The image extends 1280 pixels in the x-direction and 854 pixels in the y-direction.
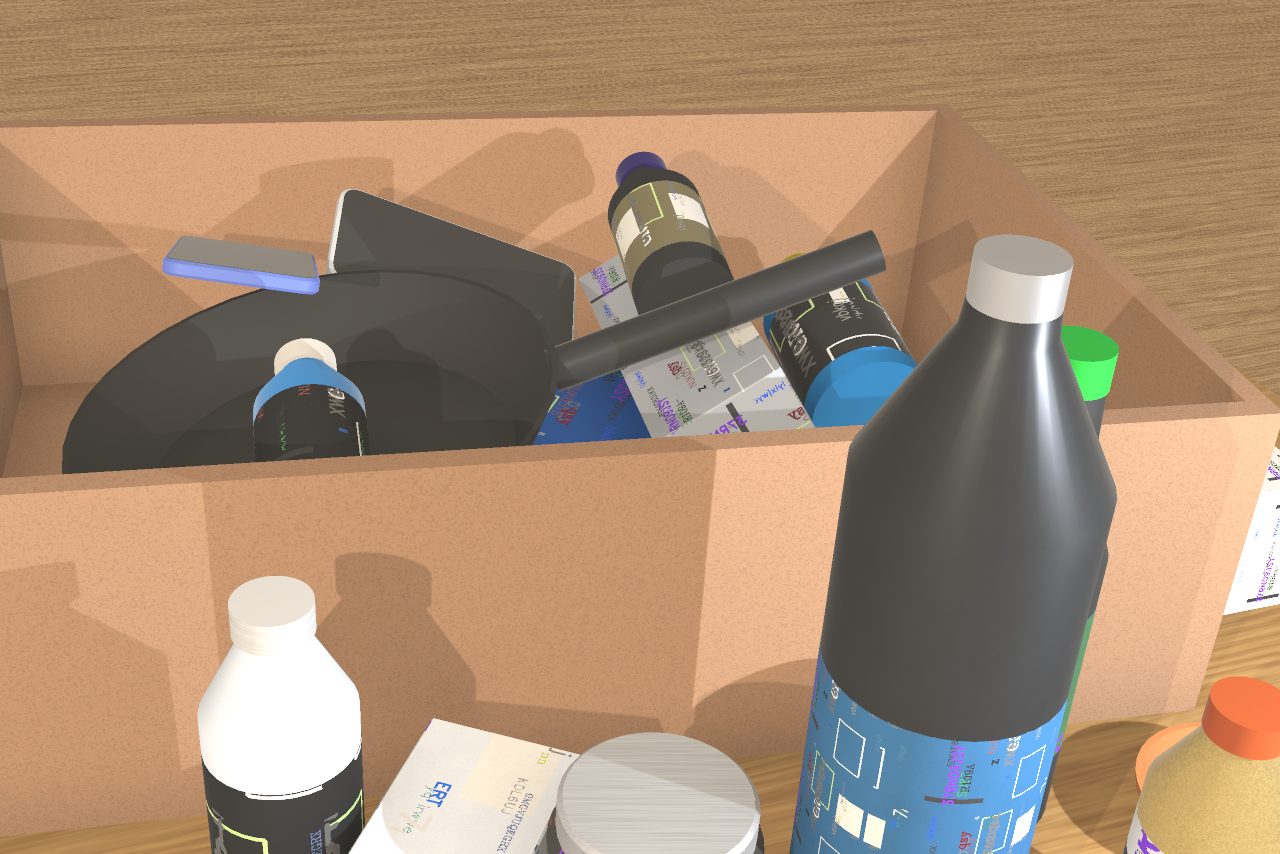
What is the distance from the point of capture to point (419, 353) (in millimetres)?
866

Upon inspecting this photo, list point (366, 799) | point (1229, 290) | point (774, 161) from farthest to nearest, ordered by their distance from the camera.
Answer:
point (1229, 290)
point (774, 161)
point (366, 799)

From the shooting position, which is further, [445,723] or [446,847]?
[445,723]

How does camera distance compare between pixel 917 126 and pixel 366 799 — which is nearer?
pixel 366 799

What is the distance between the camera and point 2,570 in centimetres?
61.0

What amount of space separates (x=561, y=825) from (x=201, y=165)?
0.531m

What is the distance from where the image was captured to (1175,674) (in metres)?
0.777

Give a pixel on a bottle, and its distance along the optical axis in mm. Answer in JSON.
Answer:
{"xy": [959, 582], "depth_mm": 499}

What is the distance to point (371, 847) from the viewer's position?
0.589 m

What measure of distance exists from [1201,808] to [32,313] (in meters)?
0.722

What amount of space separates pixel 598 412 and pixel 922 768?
0.387 meters

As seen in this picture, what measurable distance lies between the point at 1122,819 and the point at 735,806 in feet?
0.783

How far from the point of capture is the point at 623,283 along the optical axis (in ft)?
3.068

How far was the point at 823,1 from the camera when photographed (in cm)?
461.1

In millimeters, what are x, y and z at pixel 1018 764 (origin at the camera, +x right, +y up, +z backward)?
(128, -114, -542)

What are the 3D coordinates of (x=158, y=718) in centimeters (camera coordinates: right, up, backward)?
(-19.9, -12.0, -66.1)

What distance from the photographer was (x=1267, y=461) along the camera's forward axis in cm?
71.8

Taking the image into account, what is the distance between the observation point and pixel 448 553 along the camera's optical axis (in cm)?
65.0
